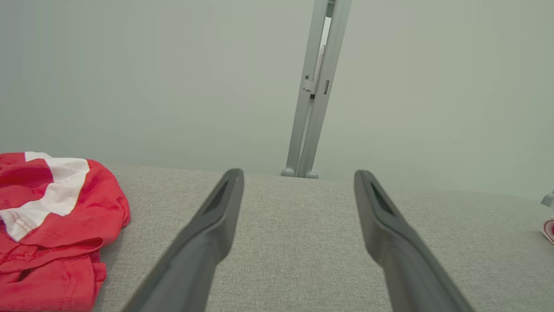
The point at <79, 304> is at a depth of 19.4 cm.
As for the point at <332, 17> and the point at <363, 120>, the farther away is the point at <363, 120>.
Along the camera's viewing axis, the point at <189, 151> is 75.3 cm out.
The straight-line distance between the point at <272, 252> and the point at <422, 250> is 24.6 cm.
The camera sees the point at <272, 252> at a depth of 29.8 cm.
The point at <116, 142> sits 72.3 cm from the camera.
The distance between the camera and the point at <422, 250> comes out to 6.9 cm.
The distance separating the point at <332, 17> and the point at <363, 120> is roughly 27.7 cm.
